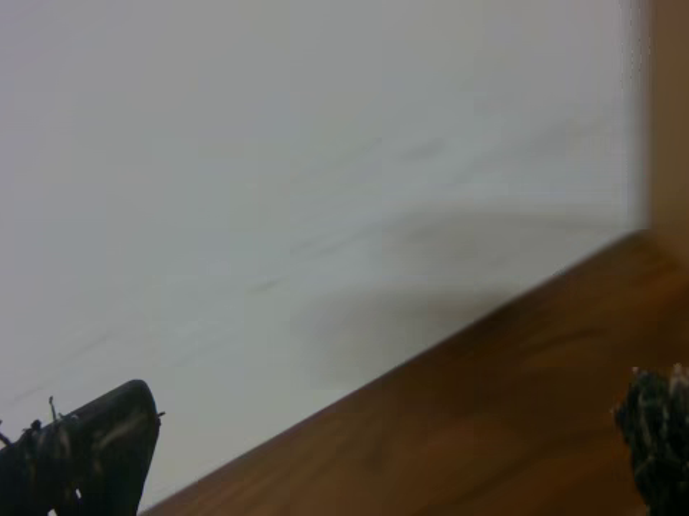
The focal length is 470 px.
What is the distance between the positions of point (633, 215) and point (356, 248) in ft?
0.790

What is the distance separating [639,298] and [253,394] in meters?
0.288

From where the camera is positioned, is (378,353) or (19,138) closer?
(19,138)

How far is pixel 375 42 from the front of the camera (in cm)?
22.9

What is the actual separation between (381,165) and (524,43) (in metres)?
0.105

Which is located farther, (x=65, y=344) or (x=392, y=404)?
(x=392, y=404)

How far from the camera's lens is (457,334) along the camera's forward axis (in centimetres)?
36.7

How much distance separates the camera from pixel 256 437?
362mm

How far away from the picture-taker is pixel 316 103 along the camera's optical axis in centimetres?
23.7

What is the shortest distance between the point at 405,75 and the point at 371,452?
247 mm

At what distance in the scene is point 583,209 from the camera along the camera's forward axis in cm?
34.2

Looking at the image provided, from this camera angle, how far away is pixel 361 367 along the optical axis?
14.10 inches

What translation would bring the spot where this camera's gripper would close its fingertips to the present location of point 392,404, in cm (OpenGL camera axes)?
(3.0, -7.5, -25.1)

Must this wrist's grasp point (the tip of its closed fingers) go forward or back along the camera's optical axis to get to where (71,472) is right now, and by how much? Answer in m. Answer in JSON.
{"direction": "back", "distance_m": 0.022}

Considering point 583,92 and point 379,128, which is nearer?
point 379,128

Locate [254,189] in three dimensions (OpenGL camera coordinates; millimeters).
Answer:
(-47, 36, -252)

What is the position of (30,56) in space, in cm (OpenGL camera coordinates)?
(-12.4, 8.0, -19.2)

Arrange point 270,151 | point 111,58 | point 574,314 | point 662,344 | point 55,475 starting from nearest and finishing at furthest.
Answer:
point 55,475 < point 111,58 < point 270,151 < point 662,344 < point 574,314

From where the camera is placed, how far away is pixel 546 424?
29.2cm

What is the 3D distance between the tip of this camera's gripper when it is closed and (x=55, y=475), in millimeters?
54

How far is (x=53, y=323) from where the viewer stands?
0.844 feet

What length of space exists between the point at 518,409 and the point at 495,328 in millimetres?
69

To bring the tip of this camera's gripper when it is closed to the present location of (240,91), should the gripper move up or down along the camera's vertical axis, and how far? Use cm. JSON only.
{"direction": "up", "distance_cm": 11.3}

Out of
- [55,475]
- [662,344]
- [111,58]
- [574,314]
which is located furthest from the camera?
[574,314]

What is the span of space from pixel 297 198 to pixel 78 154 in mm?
105

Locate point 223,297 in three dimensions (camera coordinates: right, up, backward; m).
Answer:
(-0.071, -0.023, -0.283)

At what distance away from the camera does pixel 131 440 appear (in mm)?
89
